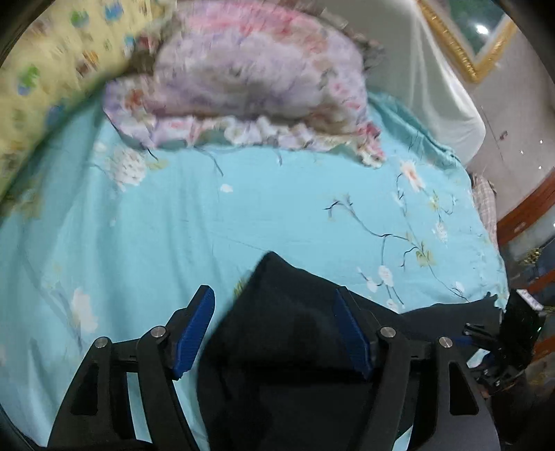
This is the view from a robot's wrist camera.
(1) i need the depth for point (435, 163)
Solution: 0.546 m
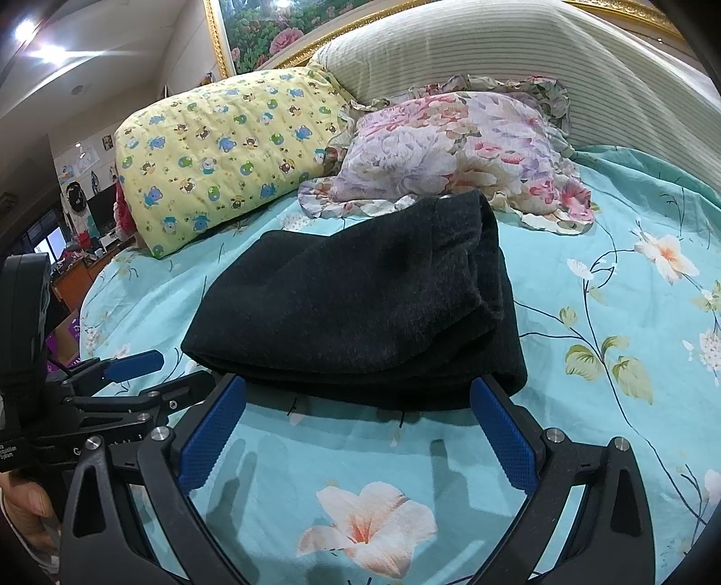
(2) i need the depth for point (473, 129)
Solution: 0.328 m
